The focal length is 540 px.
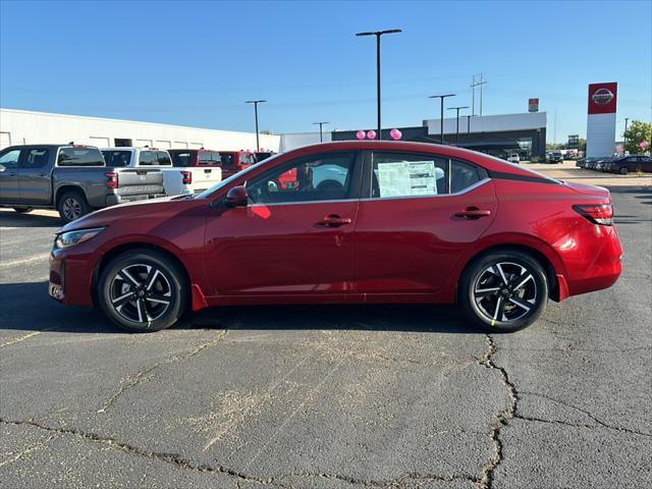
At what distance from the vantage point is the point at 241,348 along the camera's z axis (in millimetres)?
4379

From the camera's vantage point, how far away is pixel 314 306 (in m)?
5.56

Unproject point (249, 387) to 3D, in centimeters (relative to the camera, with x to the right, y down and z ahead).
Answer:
(-52, 98, 366)

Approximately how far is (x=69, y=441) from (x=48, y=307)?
3.15 m

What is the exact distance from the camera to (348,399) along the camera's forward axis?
3457 millimetres

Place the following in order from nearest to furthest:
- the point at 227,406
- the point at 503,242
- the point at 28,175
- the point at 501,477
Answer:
the point at 501,477 → the point at 227,406 → the point at 503,242 → the point at 28,175

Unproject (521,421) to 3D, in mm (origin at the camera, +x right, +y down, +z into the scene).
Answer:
(1151, 1043, 3168)

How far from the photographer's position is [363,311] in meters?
5.34

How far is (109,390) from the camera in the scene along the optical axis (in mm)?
3648

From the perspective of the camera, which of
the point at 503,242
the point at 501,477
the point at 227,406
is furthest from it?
the point at 503,242

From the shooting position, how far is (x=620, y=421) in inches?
123

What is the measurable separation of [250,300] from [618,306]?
3747 millimetres

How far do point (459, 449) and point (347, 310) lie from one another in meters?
2.60

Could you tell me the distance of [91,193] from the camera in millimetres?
12516

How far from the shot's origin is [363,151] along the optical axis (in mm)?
4660

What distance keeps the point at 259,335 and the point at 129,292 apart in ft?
3.93

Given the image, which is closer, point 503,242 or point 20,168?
point 503,242

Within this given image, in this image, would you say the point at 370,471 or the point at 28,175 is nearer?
the point at 370,471

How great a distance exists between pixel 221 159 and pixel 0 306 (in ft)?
60.1

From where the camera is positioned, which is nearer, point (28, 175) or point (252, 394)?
point (252, 394)

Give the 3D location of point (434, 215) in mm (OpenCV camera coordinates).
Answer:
(909, -243, 4500)

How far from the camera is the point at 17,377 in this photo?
12.8ft

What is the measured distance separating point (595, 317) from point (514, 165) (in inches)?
66.8
